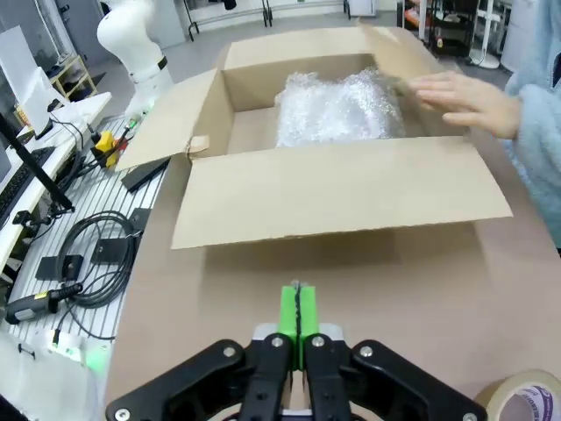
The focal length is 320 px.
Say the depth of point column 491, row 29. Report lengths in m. Point column 491, row 29 sits about 2.273 metres away.
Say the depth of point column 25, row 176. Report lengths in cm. Somewhere near 75.6 centimetres.
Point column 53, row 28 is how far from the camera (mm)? It's 2372 millimetres away.
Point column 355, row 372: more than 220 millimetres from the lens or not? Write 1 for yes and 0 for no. 0
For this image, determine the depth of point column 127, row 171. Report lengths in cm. Around 78.7 centimetres.
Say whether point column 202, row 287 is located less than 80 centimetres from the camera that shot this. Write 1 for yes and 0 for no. 1
